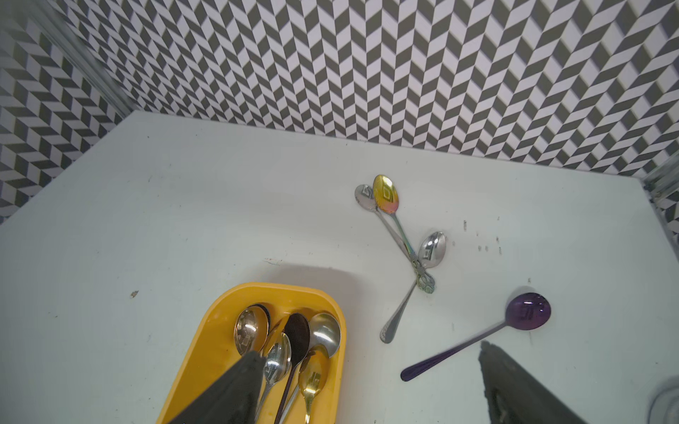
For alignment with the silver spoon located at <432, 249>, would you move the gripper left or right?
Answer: right
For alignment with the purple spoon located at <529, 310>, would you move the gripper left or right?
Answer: right
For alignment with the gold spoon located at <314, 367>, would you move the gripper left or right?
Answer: left
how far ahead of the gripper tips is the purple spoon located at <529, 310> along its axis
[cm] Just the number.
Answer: 16.8
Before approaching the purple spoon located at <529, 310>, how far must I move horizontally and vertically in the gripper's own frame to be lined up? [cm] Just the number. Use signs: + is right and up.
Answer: (22.6, -14.9)
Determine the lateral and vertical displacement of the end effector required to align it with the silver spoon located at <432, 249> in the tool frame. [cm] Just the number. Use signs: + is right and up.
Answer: (11.7, -11.1)
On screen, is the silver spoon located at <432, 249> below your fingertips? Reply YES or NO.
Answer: NO.
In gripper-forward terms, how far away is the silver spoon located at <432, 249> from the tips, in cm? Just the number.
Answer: 24.3
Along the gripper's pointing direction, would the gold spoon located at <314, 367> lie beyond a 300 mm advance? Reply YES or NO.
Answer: NO.
